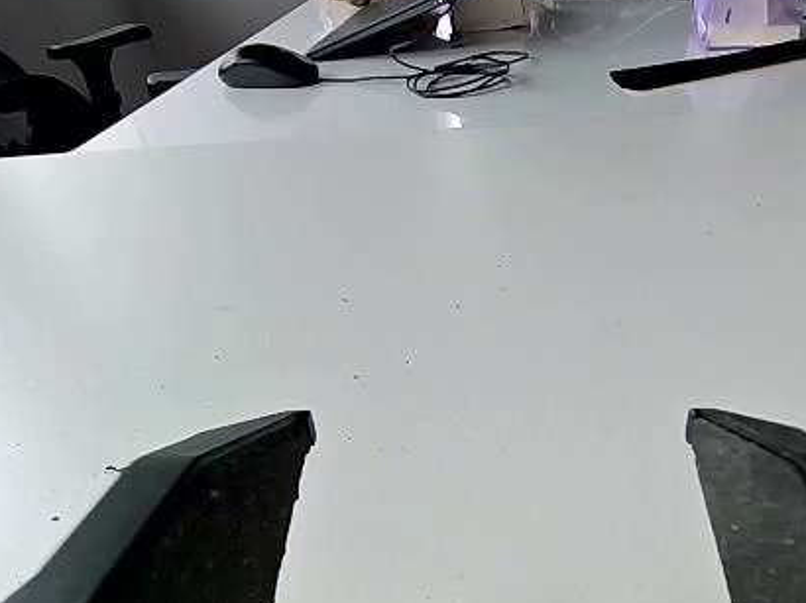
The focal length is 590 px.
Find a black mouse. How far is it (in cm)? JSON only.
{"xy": [260, 63], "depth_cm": 71.3}
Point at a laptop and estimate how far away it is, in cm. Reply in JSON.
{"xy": [370, 32], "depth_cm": 77.6}
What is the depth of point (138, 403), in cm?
25.8
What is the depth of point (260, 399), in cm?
25.3
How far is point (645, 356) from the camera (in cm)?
25.5
